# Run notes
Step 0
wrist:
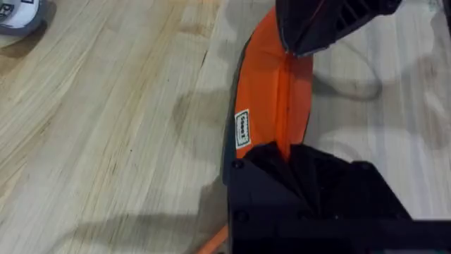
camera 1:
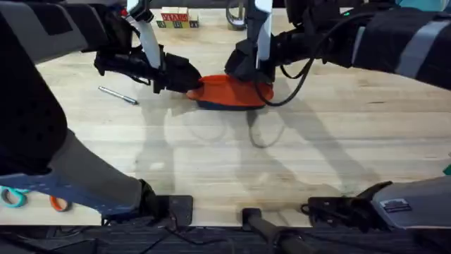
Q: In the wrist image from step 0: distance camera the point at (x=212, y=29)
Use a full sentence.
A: The point at (x=212, y=29) appears at a camera distance of 0.358 meters.
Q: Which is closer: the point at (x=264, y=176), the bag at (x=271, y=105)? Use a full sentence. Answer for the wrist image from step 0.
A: Of the point at (x=264, y=176) and the bag at (x=271, y=105), the lower depth value goes to the point at (x=264, y=176).
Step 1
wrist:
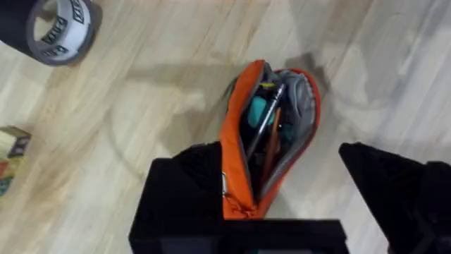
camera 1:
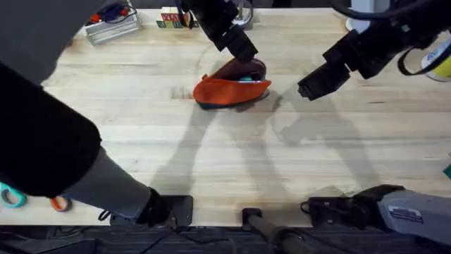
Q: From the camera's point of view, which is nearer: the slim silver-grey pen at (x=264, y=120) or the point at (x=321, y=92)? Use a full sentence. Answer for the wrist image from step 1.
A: Out of the slim silver-grey pen at (x=264, y=120) and the point at (x=321, y=92), closest to the camera is the slim silver-grey pen at (x=264, y=120).
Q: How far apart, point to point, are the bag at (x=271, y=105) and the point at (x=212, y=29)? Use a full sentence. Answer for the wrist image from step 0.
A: The vector from the bag at (x=271, y=105) to the point at (x=212, y=29) has a length of 0.208 meters.
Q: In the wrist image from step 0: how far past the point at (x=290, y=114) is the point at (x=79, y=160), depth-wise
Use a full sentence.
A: Measured from the camera, the point at (x=79, y=160) sits behind the point at (x=290, y=114) by 0.066 meters.
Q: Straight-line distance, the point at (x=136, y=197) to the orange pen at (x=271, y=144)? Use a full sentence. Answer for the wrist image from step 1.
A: The distance of the point at (x=136, y=197) from the orange pen at (x=271, y=144) is about 0.208 meters.
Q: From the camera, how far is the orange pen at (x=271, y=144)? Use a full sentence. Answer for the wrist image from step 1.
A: The distance from the camera to the orange pen at (x=271, y=144) comes out to 0.342 meters.
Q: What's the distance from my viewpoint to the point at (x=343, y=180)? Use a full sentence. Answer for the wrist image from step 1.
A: The point at (x=343, y=180) sits 0.397 meters from the camera.
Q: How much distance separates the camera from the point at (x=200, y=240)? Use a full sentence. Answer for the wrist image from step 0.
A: Measured from the camera, the point at (x=200, y=240) is 0.250 meters away.
